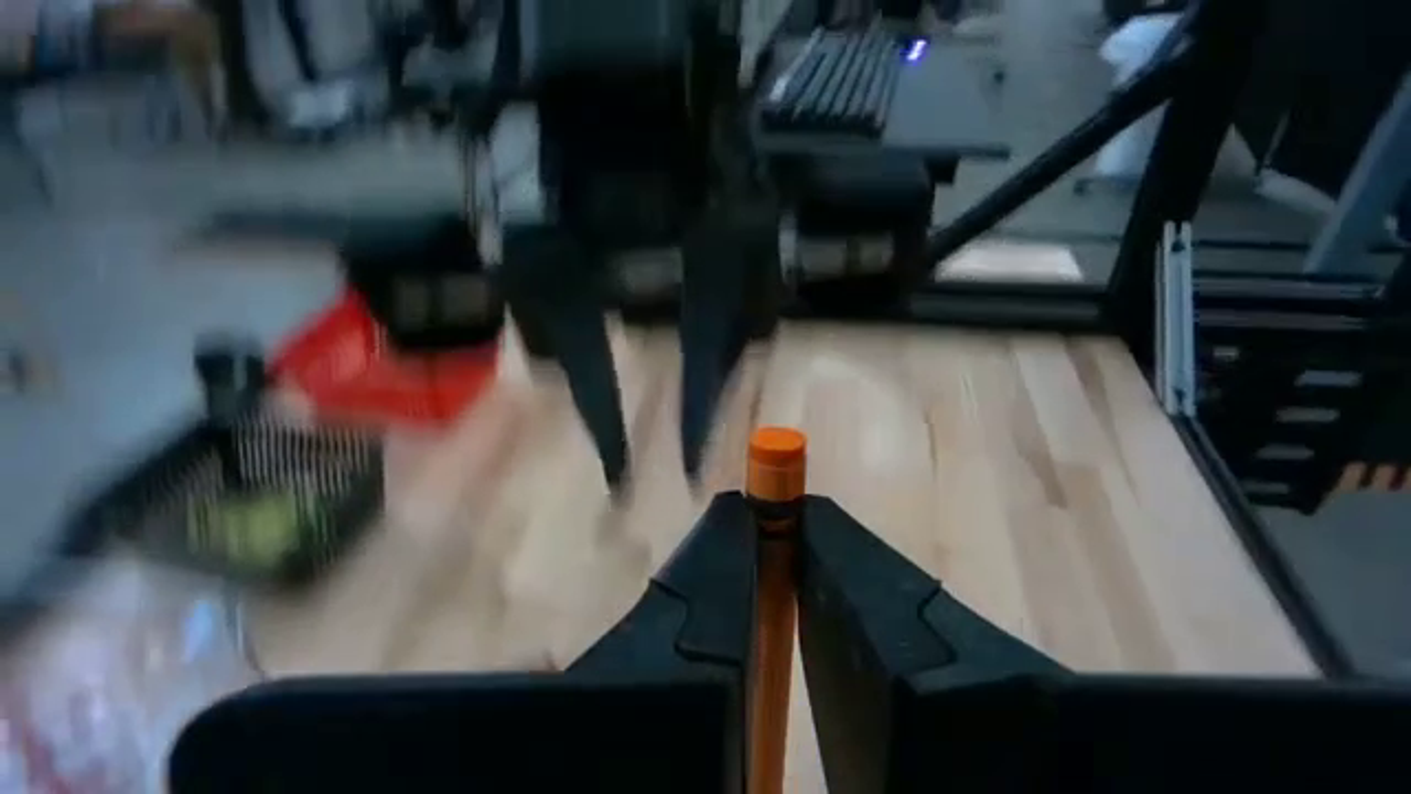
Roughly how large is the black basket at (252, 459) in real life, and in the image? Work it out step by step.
Real size: about 15.8 cm
Edges: (126, 477), (374, 516)
Size in pixels = sqrt((374 - 126)^2 + (516 - 477)^2) = 251 px
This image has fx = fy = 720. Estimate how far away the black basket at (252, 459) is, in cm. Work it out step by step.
Depth = focal length * real size / size in pixels = 720 * 15.8 / 251 = 45.3 cm
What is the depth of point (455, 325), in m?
0.247
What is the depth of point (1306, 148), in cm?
277.1
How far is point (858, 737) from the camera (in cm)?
6.9
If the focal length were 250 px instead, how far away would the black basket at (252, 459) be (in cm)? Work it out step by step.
Depth = focal length * real size / size in pixels = 250 * 15.8 / 251 = 15.7 cm
